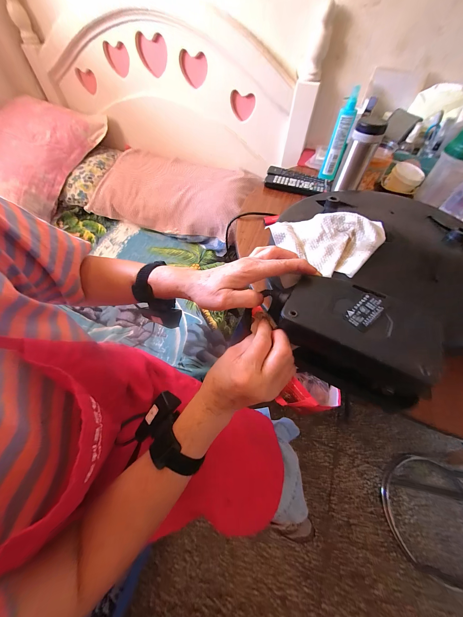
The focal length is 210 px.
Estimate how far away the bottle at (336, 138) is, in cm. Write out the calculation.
Edges: (357, 85), (324, 180)
True size ~ 27.8 cm
Size in pixels = sqrt((357 - 324)**2 + (180 - 85)**2) = 101 px
Depth = focal length * true size / size in pixels = 210 * 27.8 / 101 = 57.8 cm
